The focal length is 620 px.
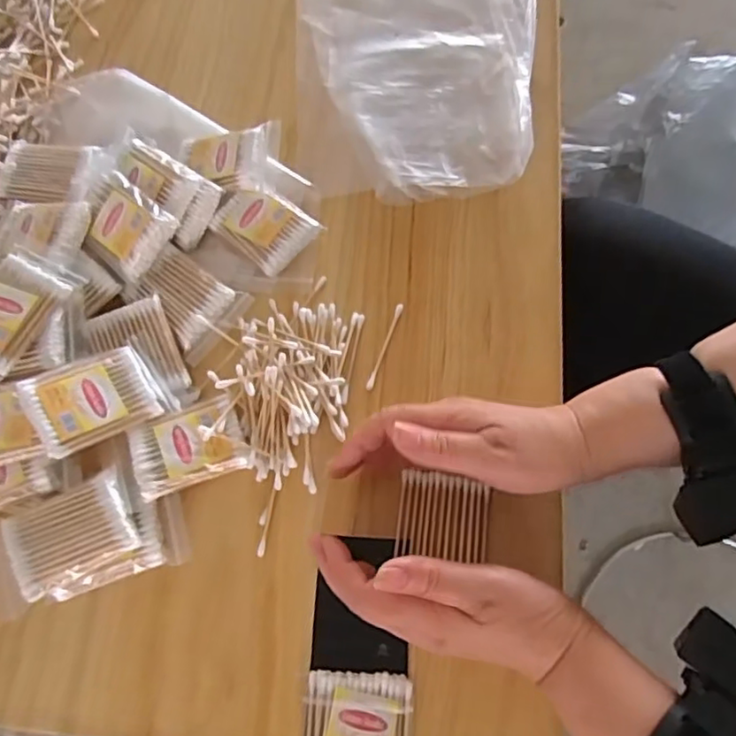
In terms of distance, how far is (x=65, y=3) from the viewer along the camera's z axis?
601 mm

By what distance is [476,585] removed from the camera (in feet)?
1.066

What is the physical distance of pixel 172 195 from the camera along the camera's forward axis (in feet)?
1.541

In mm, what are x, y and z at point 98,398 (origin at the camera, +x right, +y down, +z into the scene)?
(-178, 19, 416)

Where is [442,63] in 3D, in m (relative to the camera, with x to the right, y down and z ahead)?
(0.067, -0.273, 0.541)

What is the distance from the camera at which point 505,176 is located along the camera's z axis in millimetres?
494

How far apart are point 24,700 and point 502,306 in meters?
0.409

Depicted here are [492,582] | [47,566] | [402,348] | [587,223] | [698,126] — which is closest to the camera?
[492,582]

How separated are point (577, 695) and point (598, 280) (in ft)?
1.032

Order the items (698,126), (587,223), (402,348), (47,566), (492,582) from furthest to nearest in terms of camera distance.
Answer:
(698,126) → (587,223) → (402,348) → (47,566) → (492,582)

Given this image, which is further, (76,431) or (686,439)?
(76,431)

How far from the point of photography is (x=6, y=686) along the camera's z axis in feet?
1.313

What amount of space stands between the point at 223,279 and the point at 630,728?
391mm

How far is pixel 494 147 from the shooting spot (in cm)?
50.6

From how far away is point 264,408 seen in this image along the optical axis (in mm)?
441

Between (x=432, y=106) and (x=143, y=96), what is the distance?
0.846 ft

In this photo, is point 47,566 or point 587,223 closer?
point 47,566

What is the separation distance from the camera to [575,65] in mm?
1184

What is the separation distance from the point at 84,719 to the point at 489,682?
0.811 feet

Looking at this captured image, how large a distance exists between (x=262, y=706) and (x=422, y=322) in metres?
0.277

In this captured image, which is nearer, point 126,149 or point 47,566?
point 47,566

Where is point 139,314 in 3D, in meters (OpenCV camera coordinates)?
(-0.166, -0.040, 0.454)

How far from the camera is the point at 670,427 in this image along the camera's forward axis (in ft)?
1.134
